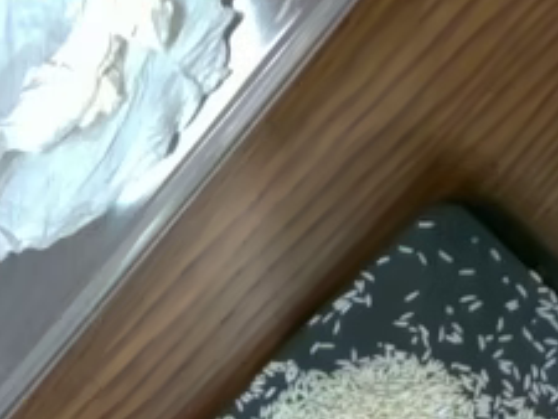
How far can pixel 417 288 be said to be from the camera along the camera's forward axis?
34.8 cm

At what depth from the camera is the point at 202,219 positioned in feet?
1.16

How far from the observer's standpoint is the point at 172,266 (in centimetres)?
35.7

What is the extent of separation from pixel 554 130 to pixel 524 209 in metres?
0.04

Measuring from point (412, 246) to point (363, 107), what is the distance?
63 millimetres

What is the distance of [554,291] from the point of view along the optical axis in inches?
13.61

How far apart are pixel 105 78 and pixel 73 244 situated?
0.08m

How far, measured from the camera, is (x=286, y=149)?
0.35m

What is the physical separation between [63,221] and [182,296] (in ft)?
0.20

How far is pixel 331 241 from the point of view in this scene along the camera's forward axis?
35.1cm

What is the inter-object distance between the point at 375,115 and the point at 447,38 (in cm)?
4.3

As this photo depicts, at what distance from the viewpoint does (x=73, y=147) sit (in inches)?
12.97

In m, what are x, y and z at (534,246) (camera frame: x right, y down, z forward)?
(0.109, 0.016, 0.346)

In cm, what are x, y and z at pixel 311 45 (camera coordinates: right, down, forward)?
(1.3, -6.9, 33.8)

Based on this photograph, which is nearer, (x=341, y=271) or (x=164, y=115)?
(x=164, y=115)

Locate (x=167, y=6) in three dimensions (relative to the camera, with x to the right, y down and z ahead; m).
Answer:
(-0.044, -0.079, 0.313)

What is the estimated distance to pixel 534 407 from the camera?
0.35 meters

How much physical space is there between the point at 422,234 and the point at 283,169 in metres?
0.07

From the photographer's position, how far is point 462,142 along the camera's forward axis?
341 millimetres
